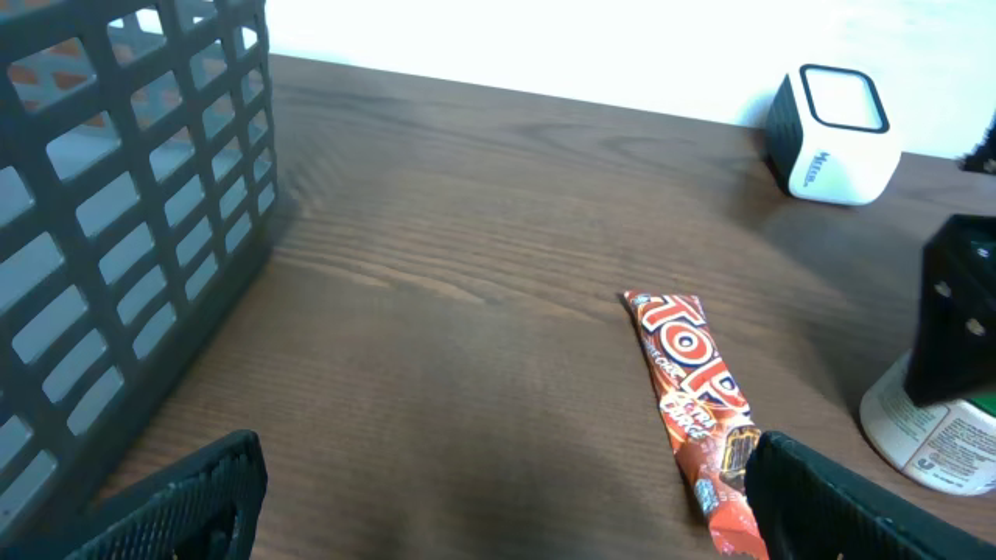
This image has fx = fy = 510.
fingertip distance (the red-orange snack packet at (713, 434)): 18.7 cm
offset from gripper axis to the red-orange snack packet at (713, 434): 10.4 cm to the right, 10.3 cm down
